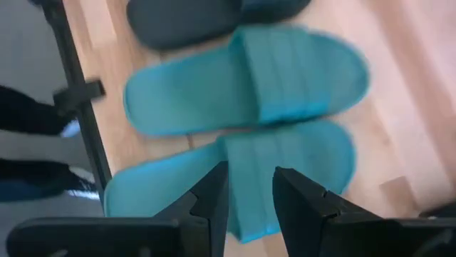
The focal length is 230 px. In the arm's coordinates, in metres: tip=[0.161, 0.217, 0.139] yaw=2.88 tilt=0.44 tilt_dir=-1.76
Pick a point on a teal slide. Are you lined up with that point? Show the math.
Teal slide: at (287, 75)
Going straight down, the gripper lands at: (244, 158)
Gap right in the image ≈ 0.040 m
Gap up in the image ≈ 0.078 m
Image right, in the arm's axes = (cos(yaw), sin(yaw)) = (cos(2.88), sin(2.88)) = (-0.966, 0.259)
Image up, in the arm's axes = (-sin(yaw), cos(yaw)) = (-0.259, -0.966)
Move = gap right × image right + gap up × image up = 0.040 × (-0.966, 0.259) + 0.078 × (-0.259, -0.966) = (-0.059, -0.065) m
Target = tip + move = (0.161, 0.217) + (-0.059, -0.065) = (0.102, 0.152) m
Distance to move = √((-0.059)² + (-0.065)²) = 0.088 m
Lined up (within 0.02 m)? 0.088 ≥ 0.02, so no
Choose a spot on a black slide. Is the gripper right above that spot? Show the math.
Black slide: at (173, 24)
Going straight down, the gripper lands at: (244, 158)
Gap right in the image ≈ -0.080 m
Gap up in the image ≈ 0.148 m
Image right, in the arm's axes = (cos(yaw), sin(yaw)) = (cos(2.88), sin(2.88)) = (-0.966, 0.259)
Image up, in the arm's axes = (-sin(yaw), cos(yaw)) = (-0.259, -0.966)
Move = gap right × image right + gap up × image up = -0.080 × (-0.966, 0.259) + 0.148 × (-0.259, -0.966) = (0.039, -0.164) m
Target = tip + move = (0.161, 0.217) + (0.039, -0.164) = (0.200, 0.053) m
Distance to move = √(0.039² + (-0.164)²) = 0.169 m
Lined up (within 0.02 m)? 0.169 ≥ 0.02, so no
